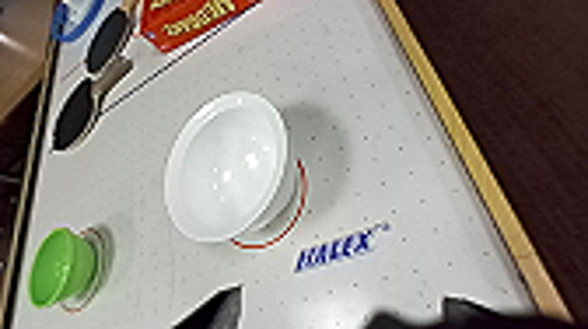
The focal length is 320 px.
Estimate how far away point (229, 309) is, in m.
0.10
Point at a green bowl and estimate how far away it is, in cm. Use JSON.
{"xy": [64, 250], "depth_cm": 46.3}
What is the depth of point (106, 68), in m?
0.60
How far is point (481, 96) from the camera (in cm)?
97.8
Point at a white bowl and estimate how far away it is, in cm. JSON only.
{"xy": [229, 173], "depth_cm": 33.9}
